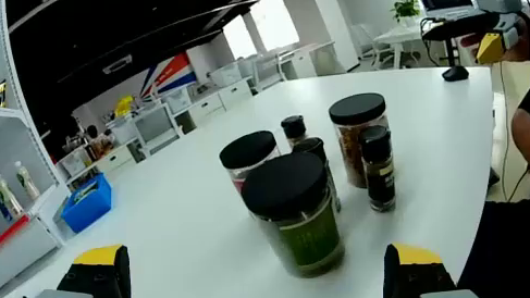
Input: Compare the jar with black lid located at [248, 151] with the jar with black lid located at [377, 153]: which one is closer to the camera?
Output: Pretty sure it's the jar with black lid located at [377, 153].
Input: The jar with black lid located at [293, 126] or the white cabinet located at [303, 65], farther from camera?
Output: The more distant is the white cabinet.
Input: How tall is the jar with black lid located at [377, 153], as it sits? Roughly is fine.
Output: I'd say 111 mm.
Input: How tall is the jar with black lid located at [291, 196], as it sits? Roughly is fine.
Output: I'd say 123 mm.
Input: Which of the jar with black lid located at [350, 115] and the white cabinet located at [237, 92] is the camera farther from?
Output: The white cabinet, by depth.
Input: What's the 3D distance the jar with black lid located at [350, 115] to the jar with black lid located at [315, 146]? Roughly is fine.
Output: About 63 mm, straight-line.
